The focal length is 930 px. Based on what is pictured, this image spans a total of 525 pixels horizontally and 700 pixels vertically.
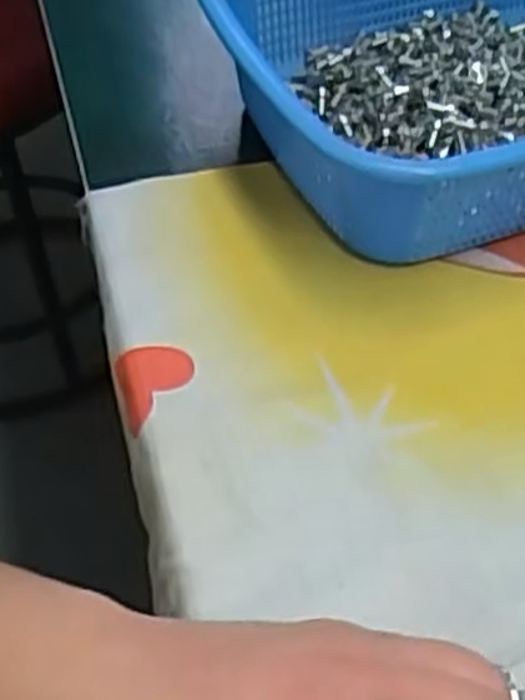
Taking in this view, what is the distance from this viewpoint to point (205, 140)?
493mm

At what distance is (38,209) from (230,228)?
1.12 m

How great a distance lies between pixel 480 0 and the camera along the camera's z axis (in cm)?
52.3

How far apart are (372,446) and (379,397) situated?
23 millimetres

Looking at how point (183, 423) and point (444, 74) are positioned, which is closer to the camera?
point (183, 423)

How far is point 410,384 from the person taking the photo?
0.37m

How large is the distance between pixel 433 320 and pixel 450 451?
0.07 meters

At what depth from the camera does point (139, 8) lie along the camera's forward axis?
0.58 m

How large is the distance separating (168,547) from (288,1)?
0.30 metres

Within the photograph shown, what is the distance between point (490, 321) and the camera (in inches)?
15.42

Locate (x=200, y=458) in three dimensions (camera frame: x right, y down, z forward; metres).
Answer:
(-0.021, 0.038, 0.348)

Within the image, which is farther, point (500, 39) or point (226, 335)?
point (500, 39)

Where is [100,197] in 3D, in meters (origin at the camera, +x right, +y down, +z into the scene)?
(-0.075, -0.072, 0.446)

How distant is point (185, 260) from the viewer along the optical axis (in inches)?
16.40

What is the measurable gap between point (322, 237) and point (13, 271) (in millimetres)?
1207

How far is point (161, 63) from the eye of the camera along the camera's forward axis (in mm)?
534

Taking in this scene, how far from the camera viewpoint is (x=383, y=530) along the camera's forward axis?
1.087ft

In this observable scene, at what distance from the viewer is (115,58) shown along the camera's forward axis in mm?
548

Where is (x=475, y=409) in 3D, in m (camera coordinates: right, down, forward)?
(0.083, 0.023, 0.361)

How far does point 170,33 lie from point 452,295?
0.861 feet
